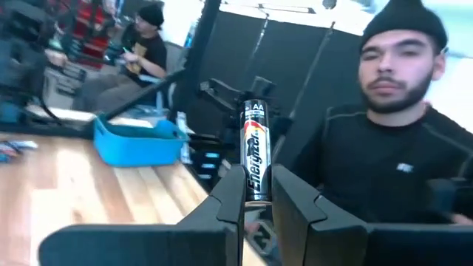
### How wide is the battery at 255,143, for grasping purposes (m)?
0.013 m.

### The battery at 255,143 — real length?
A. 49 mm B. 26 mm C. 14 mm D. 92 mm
A

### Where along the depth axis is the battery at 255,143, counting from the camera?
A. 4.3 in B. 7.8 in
A

